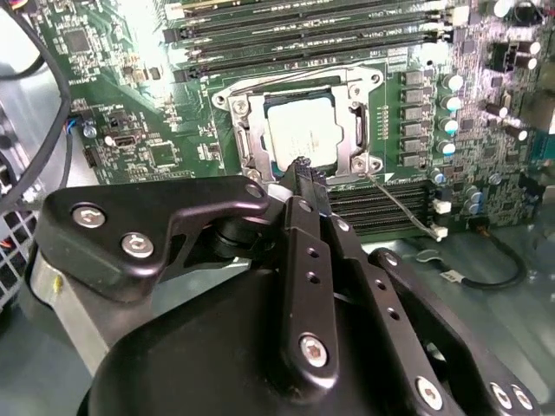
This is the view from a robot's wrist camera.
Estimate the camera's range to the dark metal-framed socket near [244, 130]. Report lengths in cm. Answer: 21.4 cm
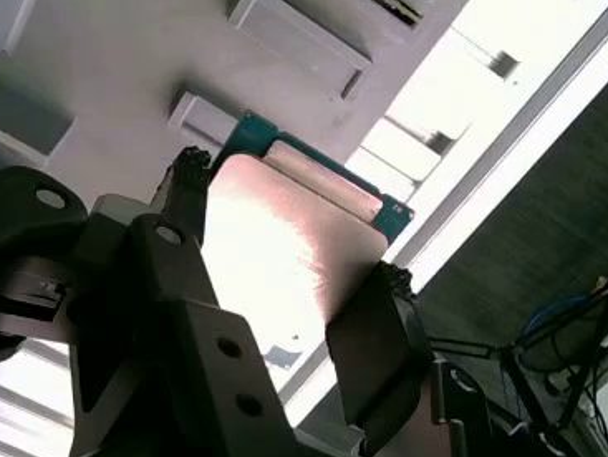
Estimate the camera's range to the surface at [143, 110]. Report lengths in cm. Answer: 27.3 cm
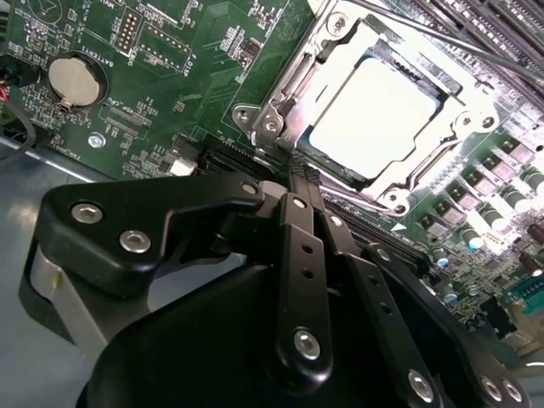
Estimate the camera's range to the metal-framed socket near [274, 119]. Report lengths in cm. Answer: 14.4 cm
